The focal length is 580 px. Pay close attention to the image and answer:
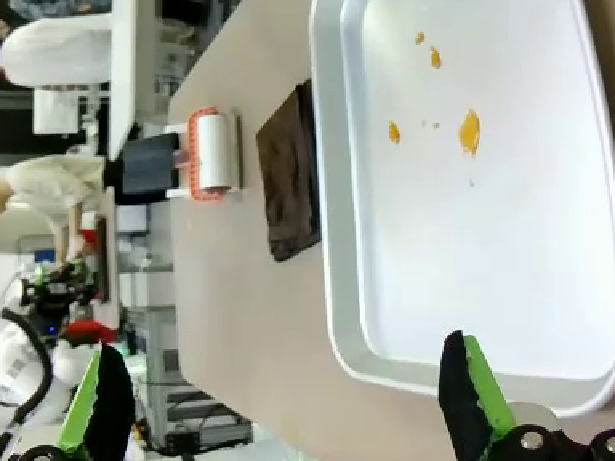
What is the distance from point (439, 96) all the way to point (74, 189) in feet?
7.967

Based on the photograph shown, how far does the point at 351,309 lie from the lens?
0.502 metres

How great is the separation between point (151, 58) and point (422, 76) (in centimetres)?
173.0

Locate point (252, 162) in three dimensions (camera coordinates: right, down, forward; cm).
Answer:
(-7.3, -9.0, 76.8)

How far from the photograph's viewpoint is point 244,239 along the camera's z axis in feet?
2.637

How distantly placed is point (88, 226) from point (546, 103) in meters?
2.563

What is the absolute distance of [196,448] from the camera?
2.350 meters

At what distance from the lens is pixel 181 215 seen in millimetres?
1141

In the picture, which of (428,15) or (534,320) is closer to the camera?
(534,320)

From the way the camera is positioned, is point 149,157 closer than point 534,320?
No

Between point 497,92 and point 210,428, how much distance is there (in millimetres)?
2303

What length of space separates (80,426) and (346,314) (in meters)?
0.410

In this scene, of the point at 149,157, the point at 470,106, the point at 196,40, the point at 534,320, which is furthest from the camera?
the point at 196,40

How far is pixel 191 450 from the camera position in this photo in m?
2.345

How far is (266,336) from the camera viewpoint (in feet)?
2.411

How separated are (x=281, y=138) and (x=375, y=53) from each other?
7.73 inches

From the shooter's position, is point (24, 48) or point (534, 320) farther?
point (24, 48)

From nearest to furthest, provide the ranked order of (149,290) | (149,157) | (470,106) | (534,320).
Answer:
(534,320) < (470,106) < (149,157) < (149,290)

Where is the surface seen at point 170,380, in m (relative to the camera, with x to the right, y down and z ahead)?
(-0.561, 0.630, 2.334)

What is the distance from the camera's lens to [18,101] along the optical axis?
473.2cm

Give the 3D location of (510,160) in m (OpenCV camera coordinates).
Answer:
(0.124, -0.041, 0.340)

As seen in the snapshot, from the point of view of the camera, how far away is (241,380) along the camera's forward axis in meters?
0.840

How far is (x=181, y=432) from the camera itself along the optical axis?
7.622ft
